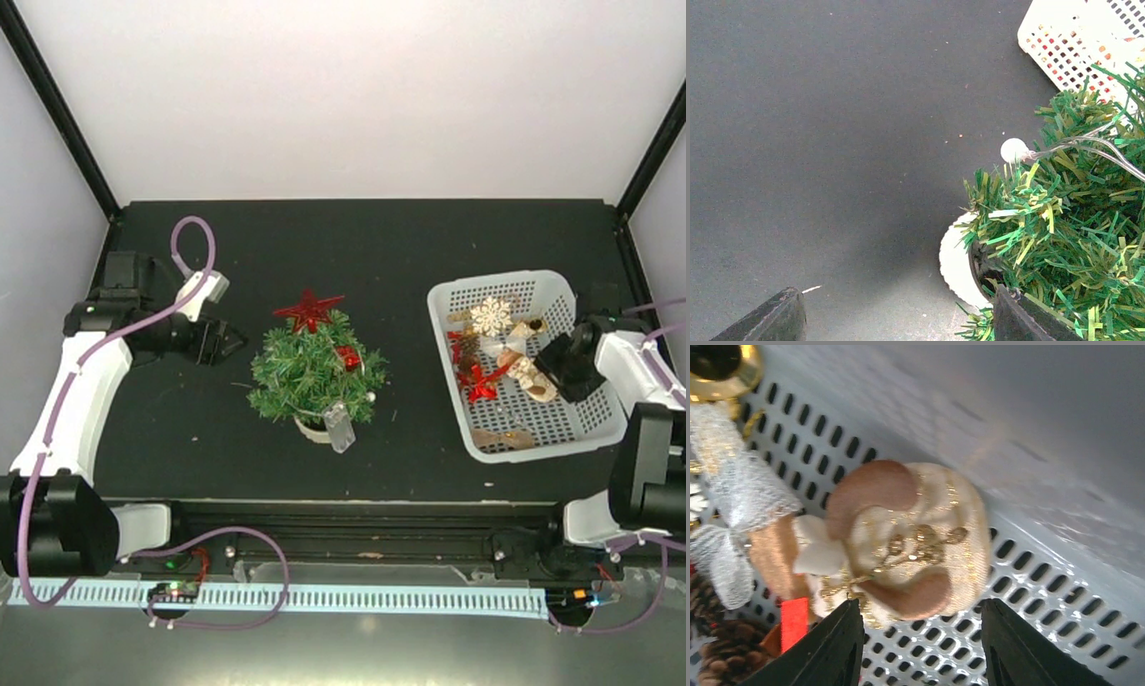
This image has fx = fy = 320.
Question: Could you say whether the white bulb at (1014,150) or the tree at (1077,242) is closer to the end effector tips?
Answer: tree

